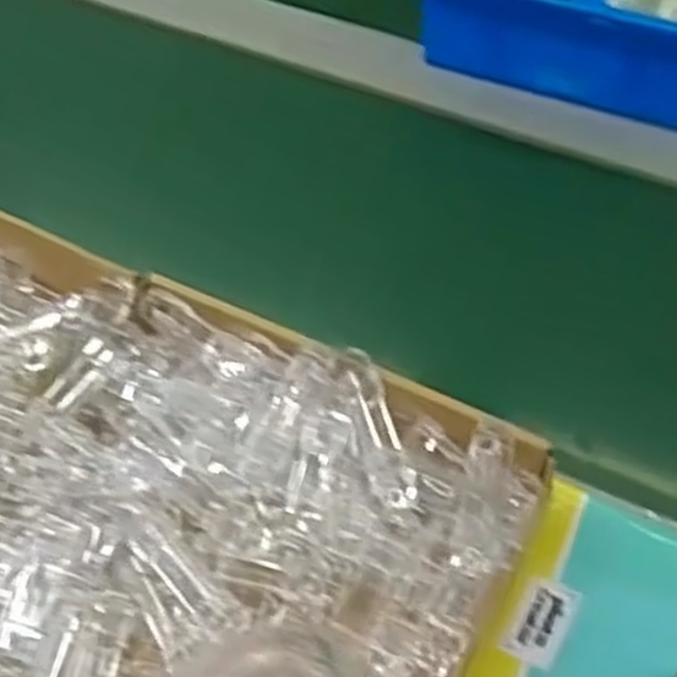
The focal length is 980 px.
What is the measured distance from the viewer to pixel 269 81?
94.6cm

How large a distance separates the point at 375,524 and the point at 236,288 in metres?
0.560

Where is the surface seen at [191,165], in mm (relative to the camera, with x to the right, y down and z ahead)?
(-141, -163, 962)

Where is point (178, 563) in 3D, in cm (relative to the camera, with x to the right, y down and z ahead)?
(-7.9, 11.1, 47.2)

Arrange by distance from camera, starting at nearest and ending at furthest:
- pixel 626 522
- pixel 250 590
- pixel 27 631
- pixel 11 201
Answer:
1. pixel 27 631
2. pixel 250 590
3. pixel 626 522
4. pixel 11 201

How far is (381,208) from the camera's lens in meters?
0.989

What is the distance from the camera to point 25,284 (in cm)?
64.7

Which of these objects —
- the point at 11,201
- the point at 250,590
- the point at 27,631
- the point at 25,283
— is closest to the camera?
the point at 27,631

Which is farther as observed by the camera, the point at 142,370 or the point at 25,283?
the point at 25,283

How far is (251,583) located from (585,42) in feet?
1.659

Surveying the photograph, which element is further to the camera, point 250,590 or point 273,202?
point 273,202

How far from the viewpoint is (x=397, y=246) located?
39.17 inches

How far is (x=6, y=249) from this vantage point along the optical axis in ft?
2.113

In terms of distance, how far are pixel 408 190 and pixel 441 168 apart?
0.038 metres

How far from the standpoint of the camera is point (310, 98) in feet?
3.141

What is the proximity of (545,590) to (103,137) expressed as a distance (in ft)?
2.040

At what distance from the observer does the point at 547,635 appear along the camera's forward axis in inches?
19.61

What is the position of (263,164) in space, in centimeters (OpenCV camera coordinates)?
(-7.3, -16.6, 97.1)

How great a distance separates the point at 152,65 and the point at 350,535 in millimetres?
593

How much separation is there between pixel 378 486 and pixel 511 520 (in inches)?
2.70

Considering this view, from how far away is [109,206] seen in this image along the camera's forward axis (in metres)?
0.954

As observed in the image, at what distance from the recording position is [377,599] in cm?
45.9

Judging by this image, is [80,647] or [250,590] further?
[250,590]
